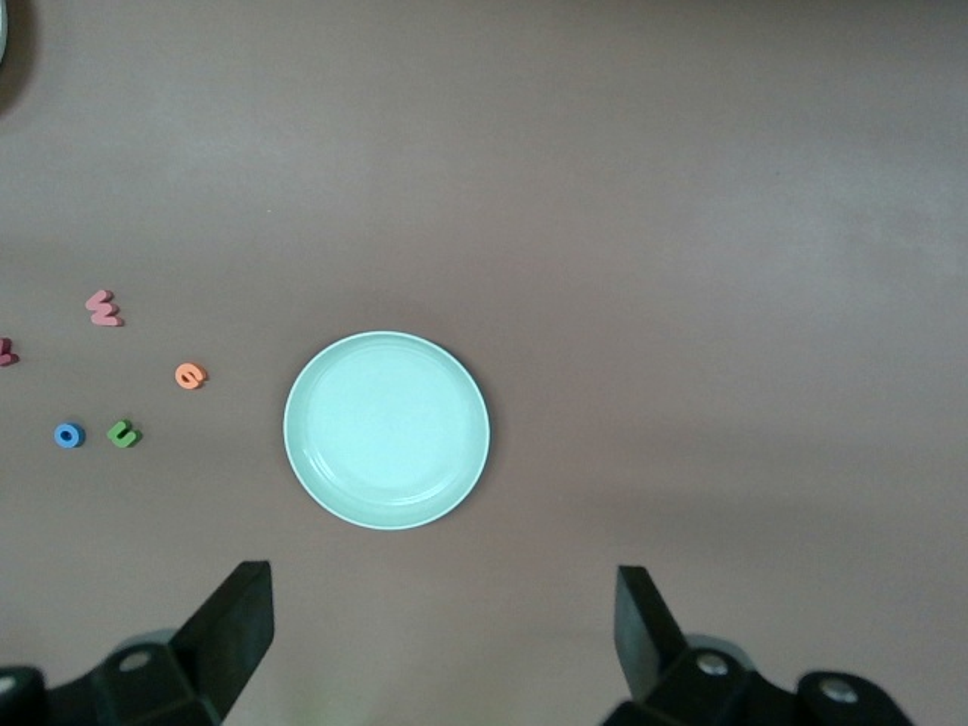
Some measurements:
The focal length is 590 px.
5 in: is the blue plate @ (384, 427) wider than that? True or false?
True

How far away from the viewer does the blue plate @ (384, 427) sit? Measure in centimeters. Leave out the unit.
58.4

